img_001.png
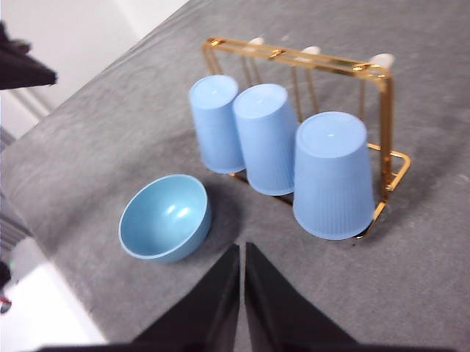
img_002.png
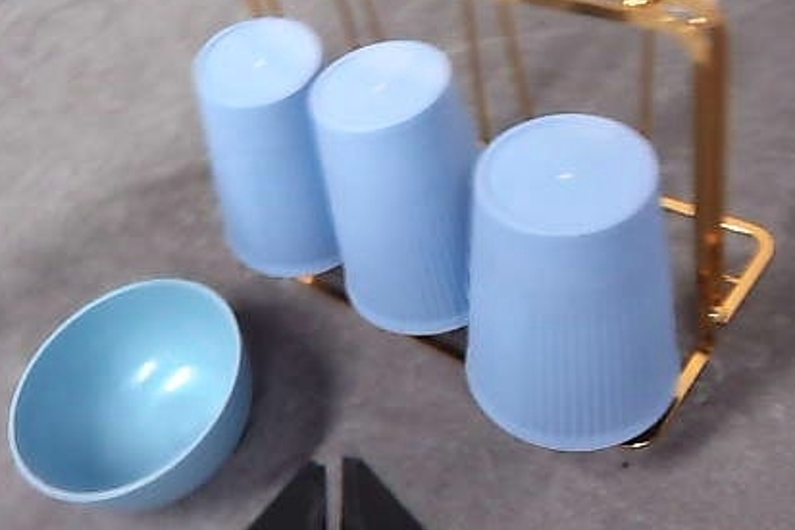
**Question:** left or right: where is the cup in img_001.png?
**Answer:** right

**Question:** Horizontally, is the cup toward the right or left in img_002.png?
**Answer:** right

